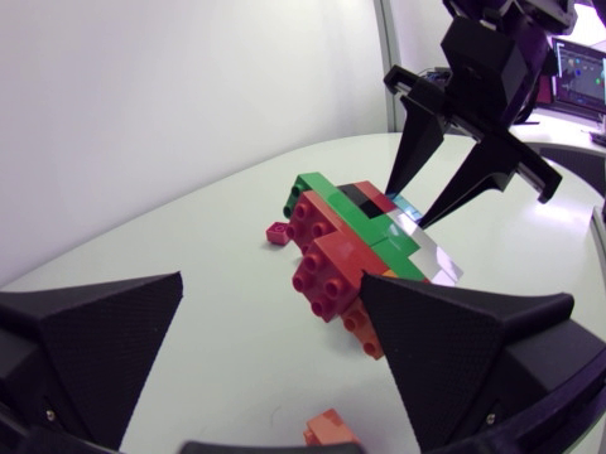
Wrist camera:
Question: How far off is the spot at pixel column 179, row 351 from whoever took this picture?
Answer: ~270mm

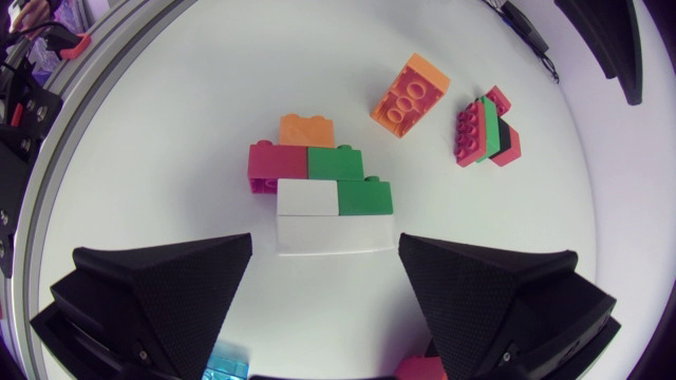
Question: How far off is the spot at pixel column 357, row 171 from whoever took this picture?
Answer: ~132mm

